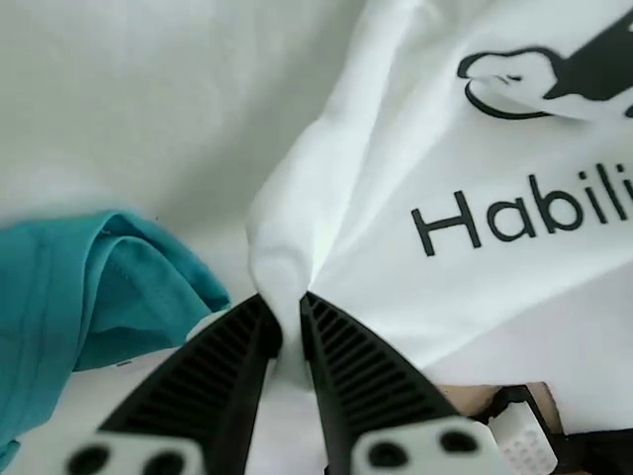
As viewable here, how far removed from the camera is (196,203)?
0.545 ft

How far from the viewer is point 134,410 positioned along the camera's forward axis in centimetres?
8.5

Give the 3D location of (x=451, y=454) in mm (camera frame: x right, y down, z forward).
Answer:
(22, 35, 73)

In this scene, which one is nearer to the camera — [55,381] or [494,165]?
[494,165]

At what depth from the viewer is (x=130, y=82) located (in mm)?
141

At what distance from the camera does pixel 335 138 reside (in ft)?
0.483

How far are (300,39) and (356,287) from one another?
0.091 m

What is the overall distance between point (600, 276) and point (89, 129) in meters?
0.220

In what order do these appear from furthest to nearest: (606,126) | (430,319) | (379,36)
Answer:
(430,319)
(606,126)
(379,36)

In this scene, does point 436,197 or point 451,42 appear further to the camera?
point 436,197

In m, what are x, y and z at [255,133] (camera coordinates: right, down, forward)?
(-0.021, -0.036, 0.154)

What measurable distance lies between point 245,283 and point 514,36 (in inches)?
5.23

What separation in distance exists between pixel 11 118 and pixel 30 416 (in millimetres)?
139

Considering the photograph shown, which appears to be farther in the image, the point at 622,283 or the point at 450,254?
the point at 622,283

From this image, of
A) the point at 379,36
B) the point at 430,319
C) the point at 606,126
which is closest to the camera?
the point at 379,36

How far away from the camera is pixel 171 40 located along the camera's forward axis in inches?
5.36

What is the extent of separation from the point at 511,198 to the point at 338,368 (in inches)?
4.38

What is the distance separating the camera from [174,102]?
14.6cm

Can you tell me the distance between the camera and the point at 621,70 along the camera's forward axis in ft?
0.504

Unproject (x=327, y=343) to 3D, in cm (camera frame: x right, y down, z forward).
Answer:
(0.3, 2.6, 10.9)

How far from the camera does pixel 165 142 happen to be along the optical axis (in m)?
0.153

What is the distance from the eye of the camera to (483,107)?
0.508 ft

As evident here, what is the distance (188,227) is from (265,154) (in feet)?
0.137
